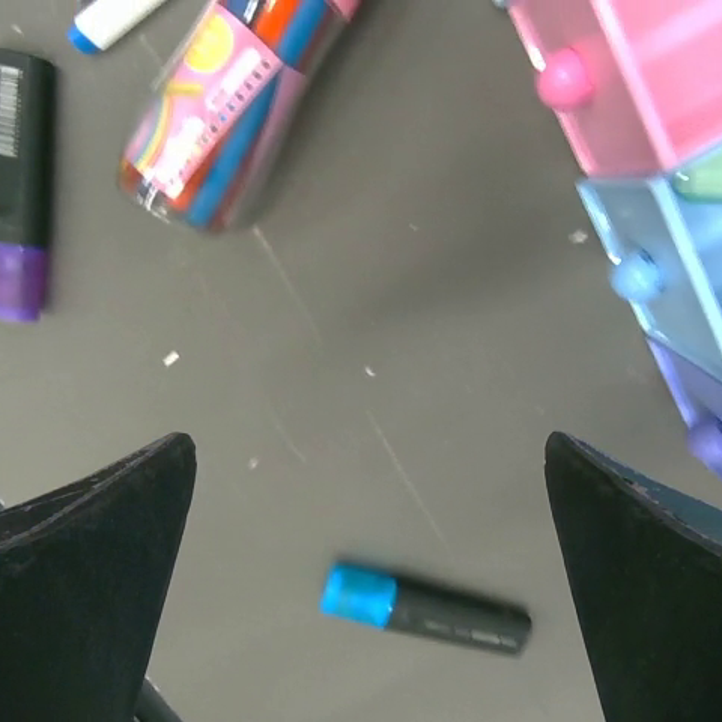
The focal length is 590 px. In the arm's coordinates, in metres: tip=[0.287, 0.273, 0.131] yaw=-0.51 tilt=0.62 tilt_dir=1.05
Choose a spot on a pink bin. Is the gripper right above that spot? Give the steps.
Pink bin: pixel (679, 71)
Where the gripper would land: (371, 345)
Error right in the picture ≈ 0.118 m
Error up in the picture ≈ 0.112 m
Picture right, in the arm's axes = (cos(yaw), sin(yaw)) = (cos(-0.51), sin(-0.51)) = (0.873, -0.488)
Picture up, in the arm's axes = (-sin(yaw), cos(yaw)) = (0.488, 0.873)
Move = error right × picture right + error up × picture up = 0.118 × (0.873, -0.488) + 0.112 × (0.488, 0.873) = (0.158, 0.040) m
Target = tip + move = (0.287, 0.273) + (0.158, 0.040) = (0.445, 0.313) m
Length of the move = √(0.158² + 0.040²) = 0.163 m
Lined up (within 0.02 m)? 0.163 ≥ 0.02, so no
